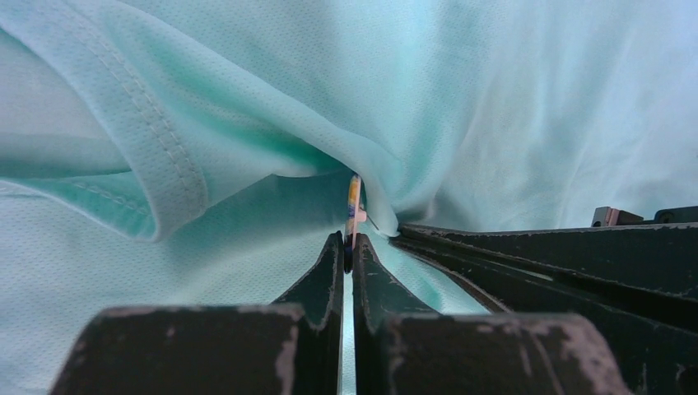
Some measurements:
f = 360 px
- For the spot at (373, 169) and the spot at (670, 167), which is farther from the camera?
= spot at (670, 167)
- For the spot at (607, 322) and the brooch located at (354, 206), which is farther from the camera?
= brooch located at (354, 206)
- For the spot at (259, 293) and the spot at (290, 122), which is farther from the camera?
= spot at (259, 293)
- The spot at (431, 159): more than 10 cm from the lens or not?
= Yes
- I'm wondering how far the brooch located at (354, 206) is from the spot at (259, 293). Measure in cm. Roughly is fine. Number only.
= 5
